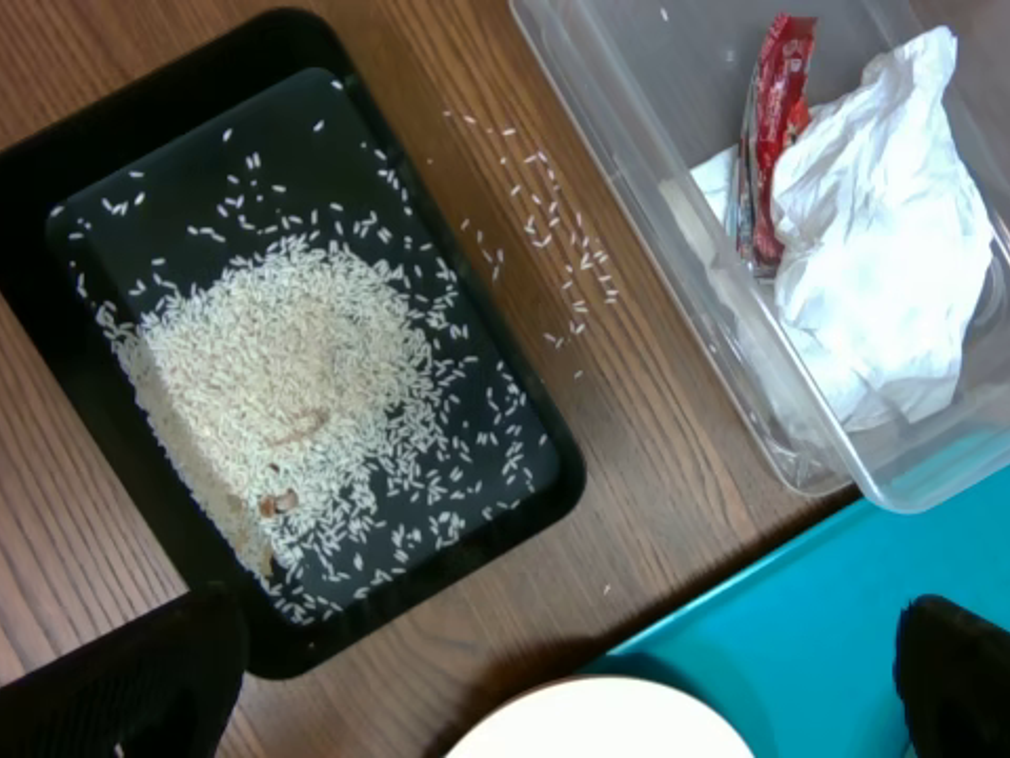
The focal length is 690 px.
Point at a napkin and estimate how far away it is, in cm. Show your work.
Location: (889, 251)
Opposite edges: (849, 92), (914, 419)
Size in pixels = sqrt((914 - 849)^2 + (419 - 92)^2) = 333 px
Real size ≈ 16.4 cm
Depth = focal length * real size / size in pixels = 690 * 16.4 / 333 = 34.0 cm
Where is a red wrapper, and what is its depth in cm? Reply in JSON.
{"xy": [773, 127], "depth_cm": 34.1}
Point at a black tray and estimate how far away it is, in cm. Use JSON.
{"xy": [26, 190], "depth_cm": 31.8}
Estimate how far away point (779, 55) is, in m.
0.34
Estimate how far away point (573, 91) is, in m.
0.35
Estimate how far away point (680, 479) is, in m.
0.37
